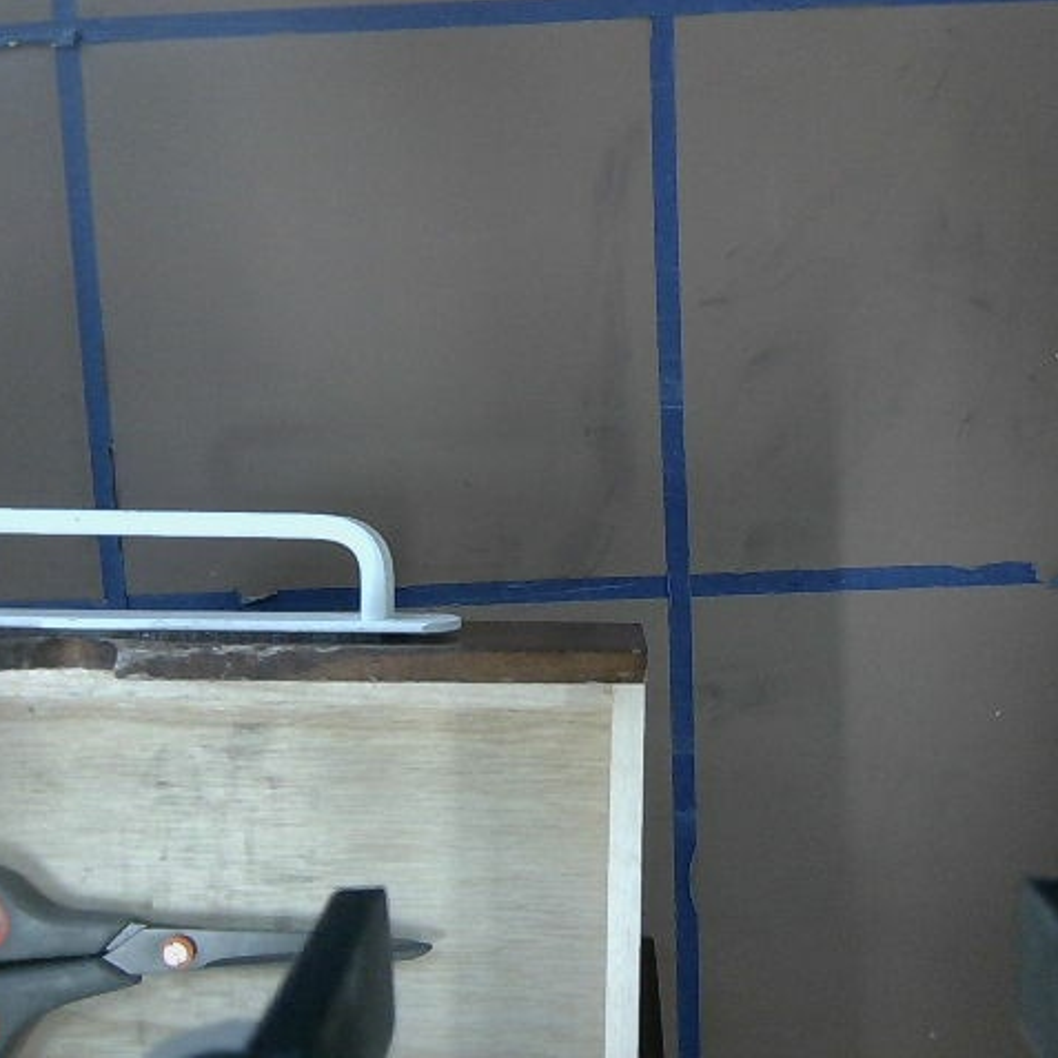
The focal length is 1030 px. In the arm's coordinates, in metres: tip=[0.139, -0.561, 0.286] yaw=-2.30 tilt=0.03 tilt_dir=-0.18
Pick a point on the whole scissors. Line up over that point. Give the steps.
Whole scissors: pixel (1, 957)
Going straight down, the gripper lands at: (659, 614)
Gap right in the image ≈ -0.218 m
Gap up in the image ≈ -0.090 m
Image right, in the arm's axes = (cos(yaw), sin(yaw)) = (cos(-2.30), sin(-2.30)) = (-0.666, -0.746)
Image up, in the arm's axes = (-sin(yaw), cos(yaw)) = (0.746, -0.666)
Move = gap right · image right + gap up · image up = -0.218 · (-0.666, -0.746) + (-0.090) · (0.746, -0.666) = (0.078, 0.223) m
New position = tip + move = (0.139, -0.561) + (0.078, 0.223) = (0.217, -0.338) m
Distance to move = √(0.078² + 0.223²) = 0.236 m
Lined up to begin with (within 0.02 m)? 0.236 ≥ 0.02, so no
